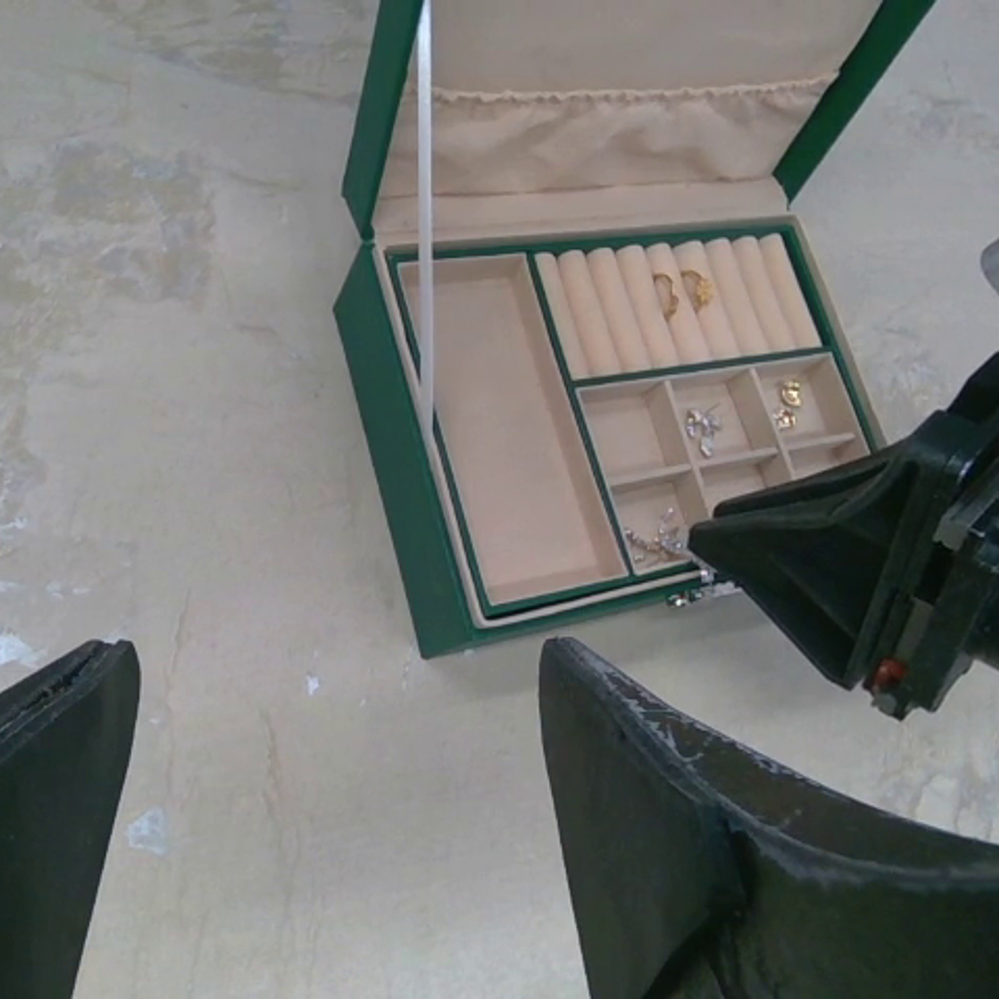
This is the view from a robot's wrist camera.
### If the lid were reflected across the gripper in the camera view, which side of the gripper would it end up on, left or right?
Left

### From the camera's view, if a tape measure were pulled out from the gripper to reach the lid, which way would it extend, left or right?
Right

